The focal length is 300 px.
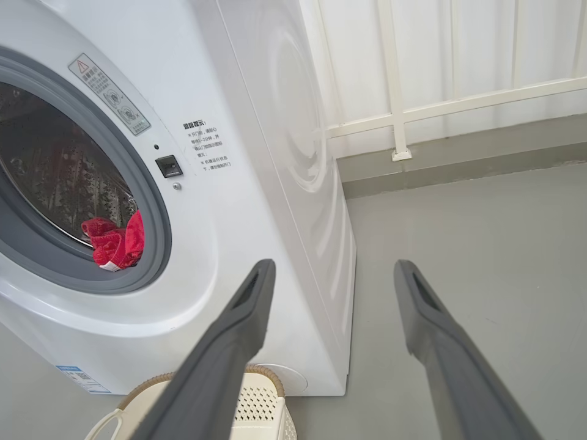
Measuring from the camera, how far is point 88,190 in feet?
2.039

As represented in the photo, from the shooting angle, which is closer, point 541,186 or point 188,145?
point 188,145

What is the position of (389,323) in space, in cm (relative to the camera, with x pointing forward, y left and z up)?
(60.5, -19.8, -21.6)

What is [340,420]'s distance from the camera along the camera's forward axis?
48.5 cm

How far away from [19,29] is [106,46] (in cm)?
10.1

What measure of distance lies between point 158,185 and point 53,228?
1.032 ft

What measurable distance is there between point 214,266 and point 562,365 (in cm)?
55.4

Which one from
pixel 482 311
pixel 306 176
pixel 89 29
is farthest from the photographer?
pixel 482 311

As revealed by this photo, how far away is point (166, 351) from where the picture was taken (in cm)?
51.3

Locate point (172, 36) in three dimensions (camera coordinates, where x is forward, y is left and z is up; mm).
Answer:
(241, 95, 143)

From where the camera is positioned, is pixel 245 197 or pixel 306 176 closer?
pixel 245 197

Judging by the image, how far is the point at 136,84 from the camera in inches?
10.53

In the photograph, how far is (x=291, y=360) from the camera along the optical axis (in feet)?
1.515

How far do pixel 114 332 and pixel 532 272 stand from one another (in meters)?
0.801

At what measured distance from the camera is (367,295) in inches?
26.99

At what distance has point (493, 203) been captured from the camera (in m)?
0.805

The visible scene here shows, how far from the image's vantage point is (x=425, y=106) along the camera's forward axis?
96.3 cm

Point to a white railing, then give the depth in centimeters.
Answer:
(483, 92), 90.3 centimeters
